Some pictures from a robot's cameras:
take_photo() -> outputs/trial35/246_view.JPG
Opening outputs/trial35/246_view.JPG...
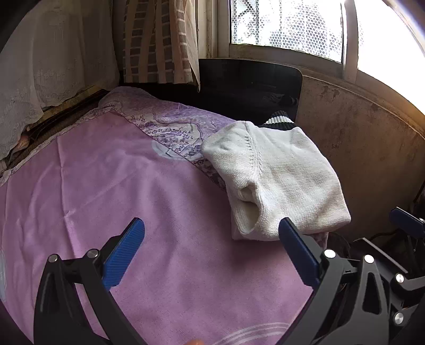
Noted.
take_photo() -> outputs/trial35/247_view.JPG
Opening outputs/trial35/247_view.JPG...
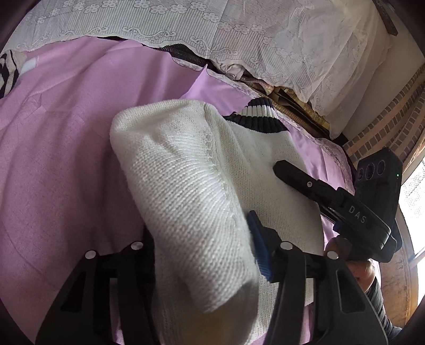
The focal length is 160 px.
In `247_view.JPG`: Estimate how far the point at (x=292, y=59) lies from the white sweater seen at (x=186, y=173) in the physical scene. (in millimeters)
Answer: 654 mm
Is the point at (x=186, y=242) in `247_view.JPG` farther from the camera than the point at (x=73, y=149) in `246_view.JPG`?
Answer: No
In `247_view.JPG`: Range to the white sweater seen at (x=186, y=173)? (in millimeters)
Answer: 87 mm
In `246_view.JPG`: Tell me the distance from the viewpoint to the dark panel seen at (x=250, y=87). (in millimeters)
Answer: 497 mm
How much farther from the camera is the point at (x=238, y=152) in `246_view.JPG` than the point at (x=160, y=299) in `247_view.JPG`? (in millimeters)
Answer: 158 mm
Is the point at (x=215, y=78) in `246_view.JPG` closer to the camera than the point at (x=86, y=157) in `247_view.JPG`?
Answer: No
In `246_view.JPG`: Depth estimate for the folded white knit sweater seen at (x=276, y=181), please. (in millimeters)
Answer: 200 mm
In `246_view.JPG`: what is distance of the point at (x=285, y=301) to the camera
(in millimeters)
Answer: 117 mm
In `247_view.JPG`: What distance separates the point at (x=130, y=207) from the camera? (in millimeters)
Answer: 112 mm
